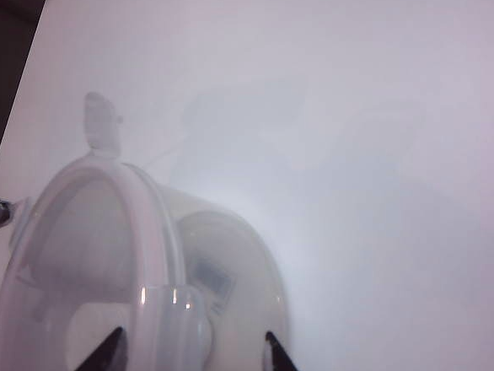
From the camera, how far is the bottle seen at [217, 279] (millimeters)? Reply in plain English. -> The depth is 209 millimeters.
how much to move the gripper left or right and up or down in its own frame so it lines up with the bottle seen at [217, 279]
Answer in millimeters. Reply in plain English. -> Move 1 millimeter right and 73 millimeters down.
